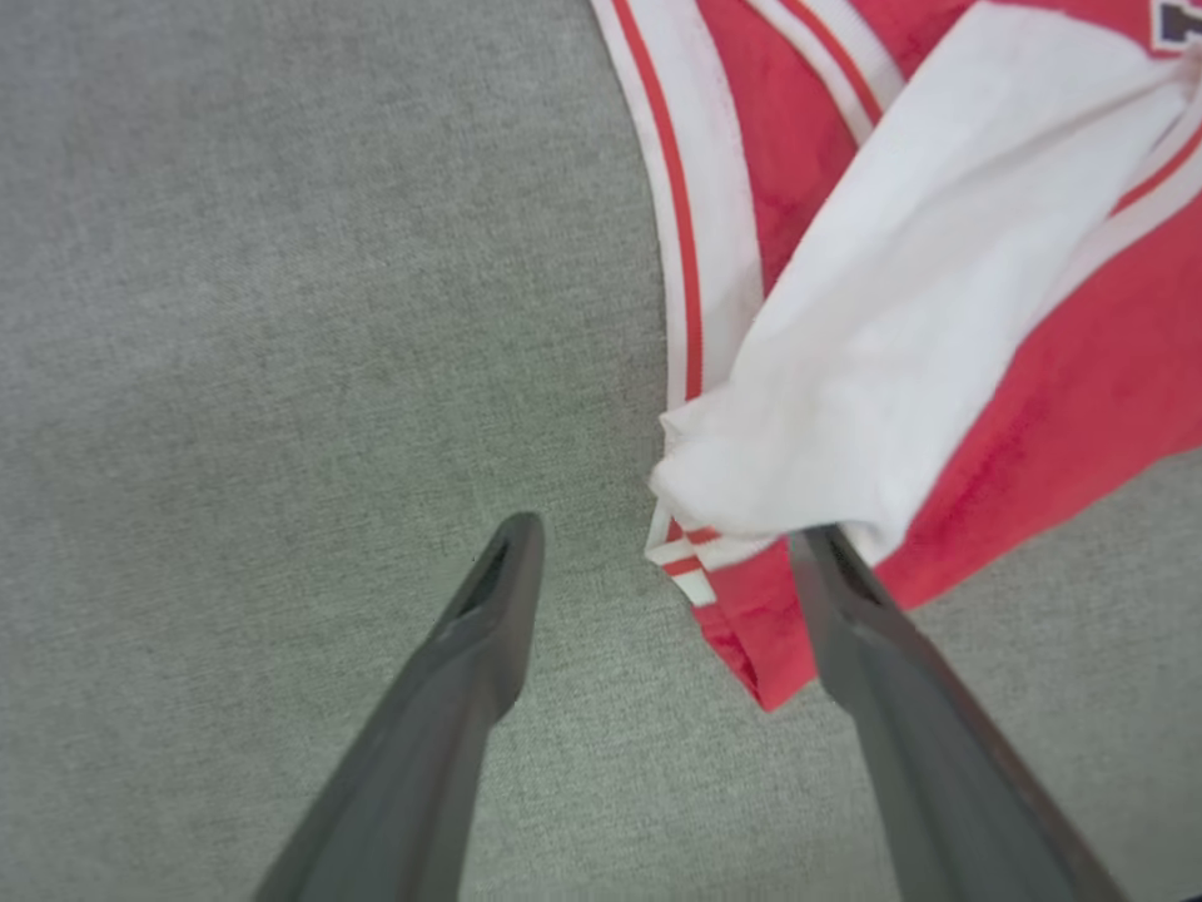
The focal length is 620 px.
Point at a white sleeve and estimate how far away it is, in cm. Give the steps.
Location: (1033, 110)
Edge pixels: (812, 222), (1012, 352)
Size in the image = √((1012 - 812)² + (352 - 222)²) = 239 px
Physical size ≈ 4.8 cm
Distance = focal length × physical size / size in the image = 620 × 4.8 / 239 = 12.5 cm
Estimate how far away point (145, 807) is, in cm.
14.6
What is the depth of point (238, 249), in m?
0.145
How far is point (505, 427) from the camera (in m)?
0.144
